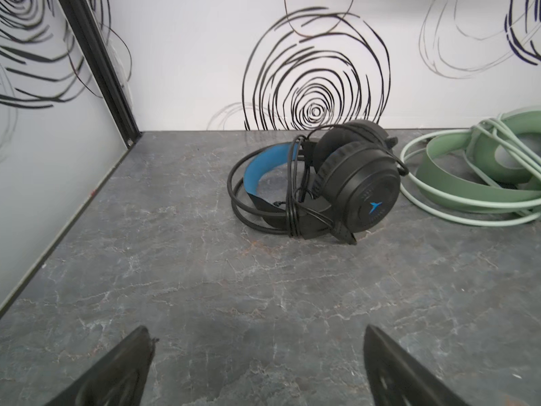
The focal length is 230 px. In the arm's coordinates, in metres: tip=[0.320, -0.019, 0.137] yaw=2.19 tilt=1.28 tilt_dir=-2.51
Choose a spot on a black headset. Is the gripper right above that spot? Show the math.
Black headset: pixel (349, 198)
Spot straight below the gripper: (260, 399)
Gap right in the image ≈ 0.096 m
Gap up in the image ≈ 0.144 m
Image right, in the arm's axes = (cos(yaw), sin(yaw)) = (cos(2.19), sin(2.19)) = (-0.580, 0.814)
Image up, in the arm's axes = (-sin(yaw), cos(yaw)) = (-0.814, -0.580)
Move = gap right × image right + gap up × image up = 0.096 × (-0.580, 0.814) + 0.144 × (-0.814, -0.580) = (-0.173, -0.005) m
Target = tip + move = (0.320, -0.019) + (-0.173, -0.005) = (0.147, -0.024) m
Distance to move = √((-0.173)² + (-0.005)²) = 0.173 m
Lined up (within 0.02 m)? 0.173 ≥ 0.02, so no
